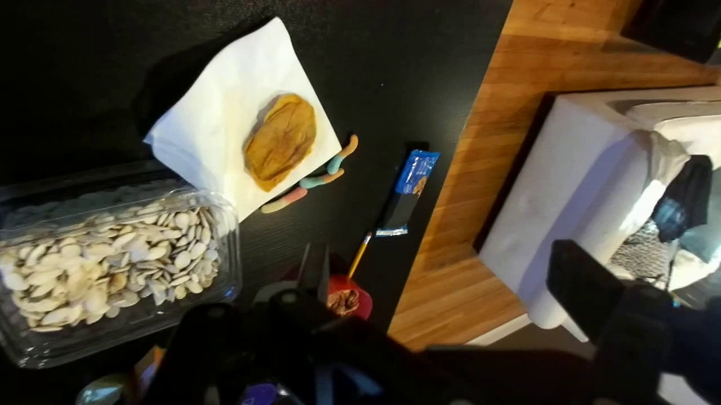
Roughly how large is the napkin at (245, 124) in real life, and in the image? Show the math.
Actual span ≈ 14.6 cm
Opposite edges: (176, 172), (309, 81)
Span in pixels = √((309 - 176)² + (172 - 81)²) = 161 px
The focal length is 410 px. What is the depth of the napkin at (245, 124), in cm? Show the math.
Depth = focal length × actual span / span in pixels = 410 × 14.6 / 161 = 37.2 cm
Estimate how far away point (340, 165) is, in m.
0.487
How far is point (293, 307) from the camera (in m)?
0.110
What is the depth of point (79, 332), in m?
0.369
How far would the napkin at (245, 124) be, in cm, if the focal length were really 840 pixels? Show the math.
Depth = focal length × actual span / span in pixels = 840 × 14.6 / 161 = 76.2 cm
